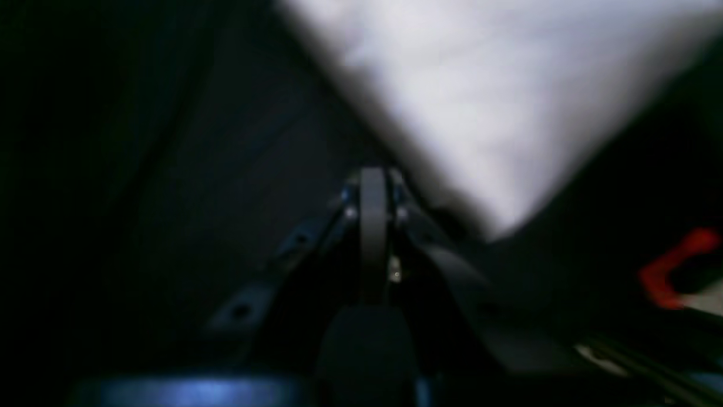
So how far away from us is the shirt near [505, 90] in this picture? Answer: ~200 mm
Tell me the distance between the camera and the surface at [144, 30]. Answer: ~241 mm
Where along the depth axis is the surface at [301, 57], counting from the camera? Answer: ~221 mm
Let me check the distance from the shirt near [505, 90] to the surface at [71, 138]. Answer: ~316 mm
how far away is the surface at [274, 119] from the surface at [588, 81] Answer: ~206 mm
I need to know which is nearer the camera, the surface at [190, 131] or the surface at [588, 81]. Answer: The surface at [588, 81]
